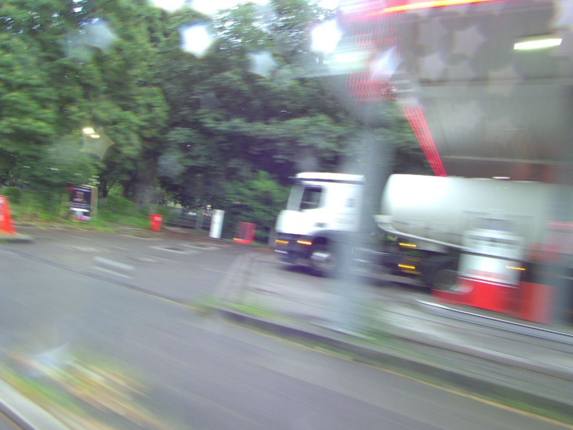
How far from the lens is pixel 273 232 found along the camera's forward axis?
1883 cm

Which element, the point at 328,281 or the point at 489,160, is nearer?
the point at 328,281

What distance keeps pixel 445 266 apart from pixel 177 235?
12.8 metres

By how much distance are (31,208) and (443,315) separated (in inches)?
554

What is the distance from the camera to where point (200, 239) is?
18707mm

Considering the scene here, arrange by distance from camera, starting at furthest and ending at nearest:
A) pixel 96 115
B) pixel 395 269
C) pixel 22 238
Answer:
1. pixel 96 115
2. pixel 395 269
3. pixel 22 238

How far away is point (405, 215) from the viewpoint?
11.3 metres

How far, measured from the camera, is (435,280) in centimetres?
1053

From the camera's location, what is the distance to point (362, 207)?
16.7 feet

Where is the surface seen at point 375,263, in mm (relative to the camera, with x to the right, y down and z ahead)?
(2571, 1334, 11139)

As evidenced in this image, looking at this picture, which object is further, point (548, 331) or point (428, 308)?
point (428, 308)

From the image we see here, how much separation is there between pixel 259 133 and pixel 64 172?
8.64 m

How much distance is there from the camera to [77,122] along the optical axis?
50.1 feet

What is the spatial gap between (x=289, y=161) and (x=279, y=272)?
11188mm

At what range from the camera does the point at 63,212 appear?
14918mm

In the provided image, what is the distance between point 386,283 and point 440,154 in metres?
5.37

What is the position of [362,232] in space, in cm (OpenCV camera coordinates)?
(99, 22, 506)

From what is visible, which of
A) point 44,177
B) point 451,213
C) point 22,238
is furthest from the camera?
point 44,177

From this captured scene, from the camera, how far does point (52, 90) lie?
14.1m

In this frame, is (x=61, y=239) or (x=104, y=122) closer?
(x=61, y=239)

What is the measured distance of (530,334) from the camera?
23.6ft

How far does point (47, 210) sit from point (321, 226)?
35.1ft

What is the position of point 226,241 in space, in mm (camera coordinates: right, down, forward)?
(-2826, 1190, 18095)
